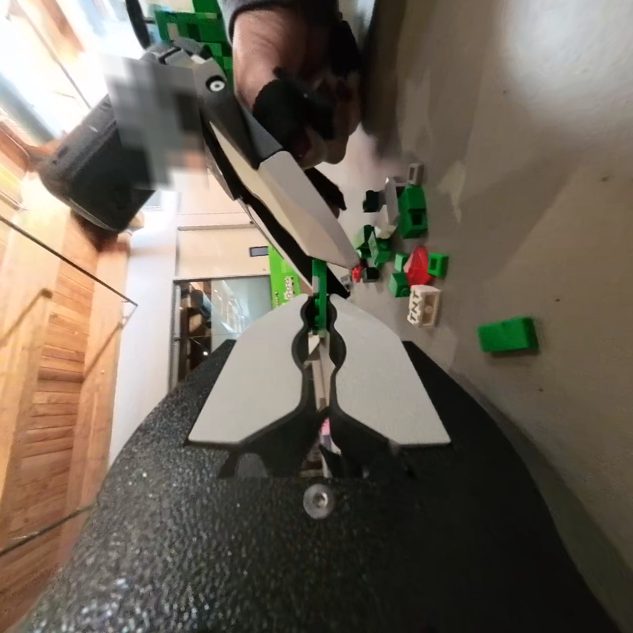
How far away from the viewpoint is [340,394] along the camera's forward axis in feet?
0.25

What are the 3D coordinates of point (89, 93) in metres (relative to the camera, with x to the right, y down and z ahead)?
(-3.020, -2.972, 3.534)

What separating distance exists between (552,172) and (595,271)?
25 millimetres

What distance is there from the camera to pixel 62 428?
10.192 feet

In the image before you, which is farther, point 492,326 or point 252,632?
point 492,326

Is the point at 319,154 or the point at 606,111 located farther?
the point at 319,154

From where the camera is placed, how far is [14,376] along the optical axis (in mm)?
2346

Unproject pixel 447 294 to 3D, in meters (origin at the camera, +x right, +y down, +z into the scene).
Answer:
(0.051, -0.008, 0.102)

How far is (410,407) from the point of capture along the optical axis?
0.236ft

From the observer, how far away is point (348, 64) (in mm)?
162

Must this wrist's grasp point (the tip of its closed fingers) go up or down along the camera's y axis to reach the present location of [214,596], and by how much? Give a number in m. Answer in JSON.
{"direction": "down", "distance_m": 0.050}

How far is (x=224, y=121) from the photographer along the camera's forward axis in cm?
10.8

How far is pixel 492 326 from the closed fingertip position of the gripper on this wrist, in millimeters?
84

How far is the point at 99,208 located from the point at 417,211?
0.17 m

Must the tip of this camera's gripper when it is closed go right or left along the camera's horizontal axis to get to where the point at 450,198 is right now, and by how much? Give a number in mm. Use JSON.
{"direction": "right", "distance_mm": 49}

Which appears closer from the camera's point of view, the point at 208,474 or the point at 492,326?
the point at 208,474

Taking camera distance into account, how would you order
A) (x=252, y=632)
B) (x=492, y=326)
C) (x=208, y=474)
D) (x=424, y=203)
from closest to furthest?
(x=252, y=632), (x=208, y=474), (x=492, y=326), (x=424, y=203)

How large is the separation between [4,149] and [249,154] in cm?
446.5

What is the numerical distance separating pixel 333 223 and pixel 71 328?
4530 millimetres

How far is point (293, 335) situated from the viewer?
9.8 centimetres

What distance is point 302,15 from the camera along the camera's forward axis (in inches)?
5.28

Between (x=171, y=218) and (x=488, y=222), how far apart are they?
524.4cm

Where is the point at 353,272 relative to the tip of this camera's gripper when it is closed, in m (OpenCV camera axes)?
(0.028, -0.024, 0.057)

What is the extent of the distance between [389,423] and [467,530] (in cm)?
2.5

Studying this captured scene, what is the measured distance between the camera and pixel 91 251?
3.90 meters

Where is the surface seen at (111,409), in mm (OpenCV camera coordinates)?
(-2665, 1209, 3449)

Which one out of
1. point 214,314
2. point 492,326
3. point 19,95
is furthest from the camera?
point 214,314
